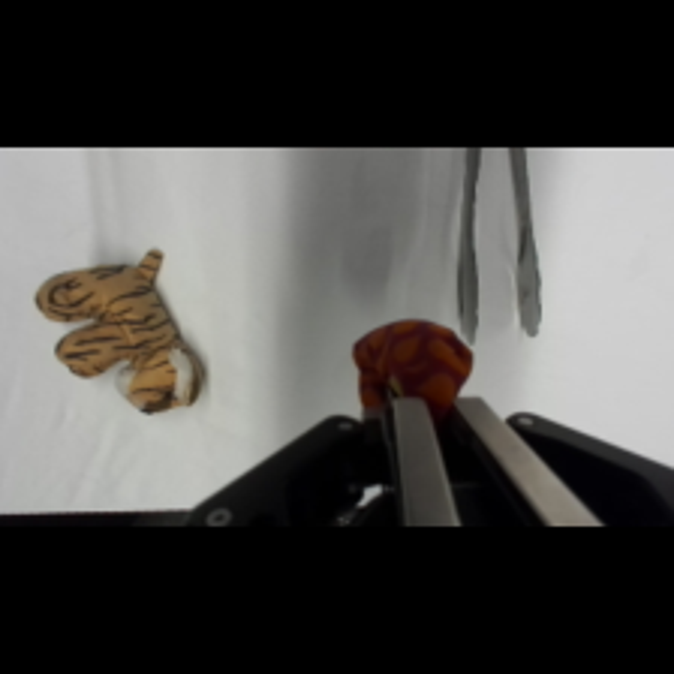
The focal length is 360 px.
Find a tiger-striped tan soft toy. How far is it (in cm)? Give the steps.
Location: (130, 323)
Endpoints: (95, 269), (145, 411)
Apparent span = √((145 − 95)² + (411 − 269)²) = 151 px
Real span ≈ 11.8 cm
Depth = focal length × real span ÷ apparent span = 360 × 11.8 ÷ 151 = 28.1 cm
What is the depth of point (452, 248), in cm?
32.9
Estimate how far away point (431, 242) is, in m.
0.33
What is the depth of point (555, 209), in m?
0.32
